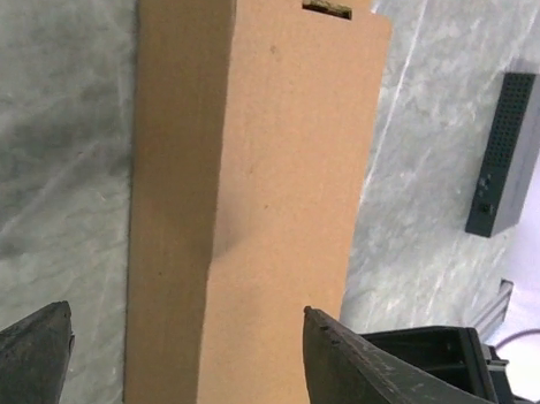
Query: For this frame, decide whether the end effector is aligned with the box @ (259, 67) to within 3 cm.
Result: no
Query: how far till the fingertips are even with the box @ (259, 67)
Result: about 6.5 cm
